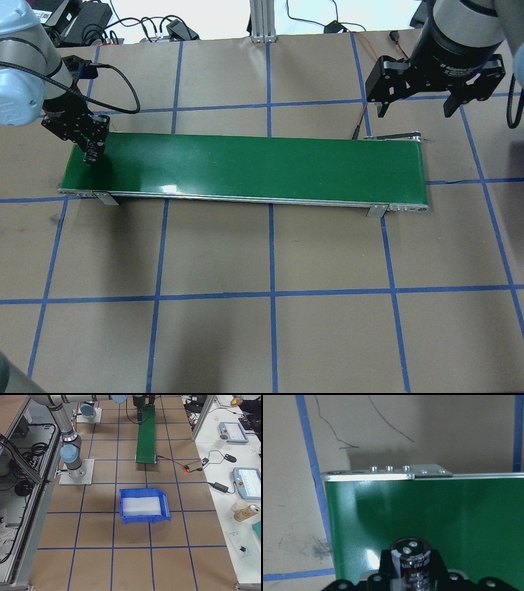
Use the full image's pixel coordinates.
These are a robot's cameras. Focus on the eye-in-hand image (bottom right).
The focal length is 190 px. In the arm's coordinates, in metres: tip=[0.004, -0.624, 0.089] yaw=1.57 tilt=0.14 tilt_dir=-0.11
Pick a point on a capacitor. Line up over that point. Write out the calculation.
Capacitor: at (410, 562)
Going straight down, the gripper lands at: (409, 561)
Gap right in the image ≈ 0.000 m
Gap up in the image ≈ 0.017 m
Image right, in the arm's axes = (cos(yaw), sin(yaw)) = (cos(1.57), sin(1.57)) = (0.001, 1.000)
Image up, in the arm's axes = (-sin(yaw), cos(yaw)) = (-1.000, 0.001)
Move = gap right × image right + gap up × image up = 0.000 × (0.001, 1.000) + 0.017 × (-1.000, 0.001) = (-0.017, 0.000) m
Goal = tip + move = (0.004, -0.624) + (-0.017, 0.000) = (-0.013, -0.624) m
Distance to move = √((-0.017)² + 0.000²) = 0.017 m
Already lined up (within 0.02 m)? 0.017 < 0.02, so yes
